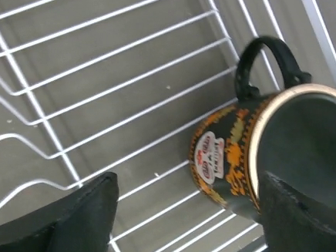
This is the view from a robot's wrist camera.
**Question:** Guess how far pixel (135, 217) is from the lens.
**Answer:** 296 millimeters

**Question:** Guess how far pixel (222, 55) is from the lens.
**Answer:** 322 millimeters

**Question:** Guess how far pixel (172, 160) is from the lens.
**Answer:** 307 millimeters

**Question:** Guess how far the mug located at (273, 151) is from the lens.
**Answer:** 186 millimeters

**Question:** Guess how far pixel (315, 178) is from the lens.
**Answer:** 196 millimeters

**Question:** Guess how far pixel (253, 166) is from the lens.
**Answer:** 179 millimeters

